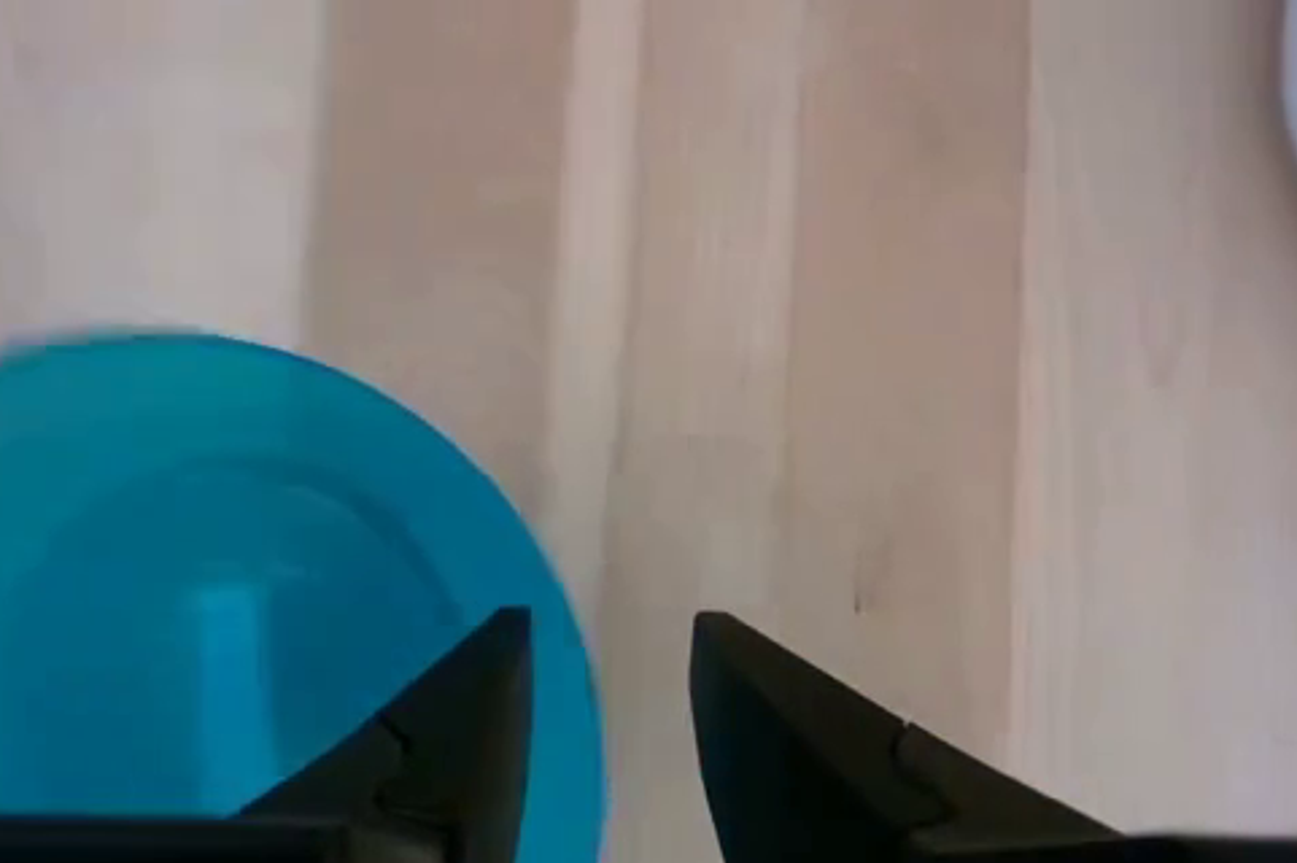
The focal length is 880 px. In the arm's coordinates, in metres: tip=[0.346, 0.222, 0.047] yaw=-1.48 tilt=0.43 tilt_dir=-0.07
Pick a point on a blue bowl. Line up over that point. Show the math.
Blue bowl: pixel (138, 551)
Where the gripper would land: (565, 619)
Gap right in the image ≈ -0.074 m
Gap up in the image ≈ 0.013 m
Image right, in the arm's axes = (cos(yaw), sin(yaw)) = (cos(-1.48), sin(-1.48)) = (0.091, -0.996)
Image up, in the arm's axes = (-sin(yaw), cos(yaw)) = (0.996, 0.091)
Move = gap right * image right + gap up * image up = -0.074 * (0.091, -0.996) + 0.013 * (0.996, 0.091) = (0.006, 0.075) m
Goal = tip + move = (0.346, 0.222) + (0.006, 0.075) = (0.352, 0.297) m
Length of the move = sqrt(0.006^2 + 0.075^2) = 0.075 m
Lined up already (within 0.02 m)? 0.075 >= 0.02, so no
